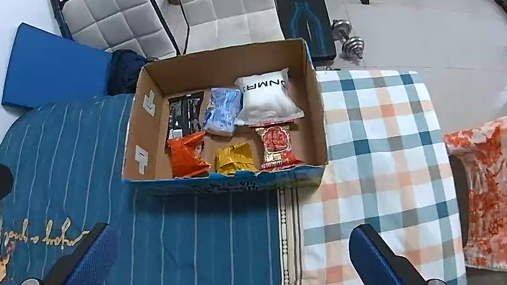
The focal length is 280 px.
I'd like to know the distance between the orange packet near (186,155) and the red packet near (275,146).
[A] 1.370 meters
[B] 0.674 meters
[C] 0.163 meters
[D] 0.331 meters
[C] 0.163 meters
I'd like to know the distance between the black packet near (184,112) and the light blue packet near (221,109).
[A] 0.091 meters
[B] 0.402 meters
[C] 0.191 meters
[A] 0.091 meters
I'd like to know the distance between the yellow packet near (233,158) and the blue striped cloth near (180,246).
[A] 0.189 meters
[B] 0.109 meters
[A] 0.189 meters
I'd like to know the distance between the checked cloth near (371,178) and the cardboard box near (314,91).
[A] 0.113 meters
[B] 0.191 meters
[B] 0.191 meters
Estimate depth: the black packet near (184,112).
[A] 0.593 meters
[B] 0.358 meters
[A] 0.593 meters
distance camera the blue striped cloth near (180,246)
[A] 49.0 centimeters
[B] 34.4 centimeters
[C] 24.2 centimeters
[A] 49.0 centimeters
